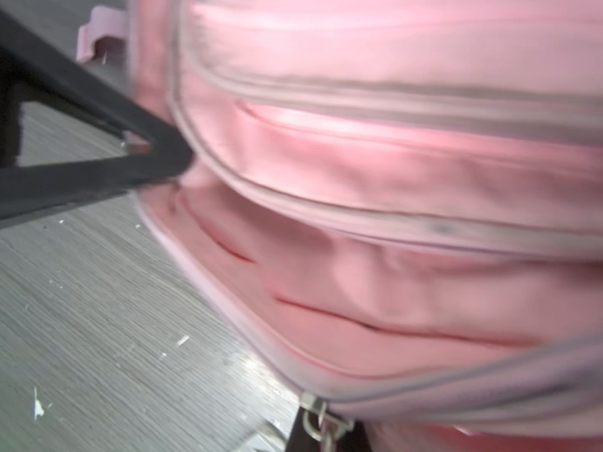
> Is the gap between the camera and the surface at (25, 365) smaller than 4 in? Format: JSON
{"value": false}
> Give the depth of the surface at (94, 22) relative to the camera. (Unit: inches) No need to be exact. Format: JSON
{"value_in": 10}
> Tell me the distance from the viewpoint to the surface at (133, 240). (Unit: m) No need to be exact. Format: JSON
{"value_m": 0.22}
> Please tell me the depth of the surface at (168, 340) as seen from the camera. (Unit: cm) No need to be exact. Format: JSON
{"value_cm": 20}
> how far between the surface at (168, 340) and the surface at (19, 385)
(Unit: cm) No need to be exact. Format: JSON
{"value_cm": 13}
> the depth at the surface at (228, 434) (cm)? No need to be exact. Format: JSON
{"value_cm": 18}
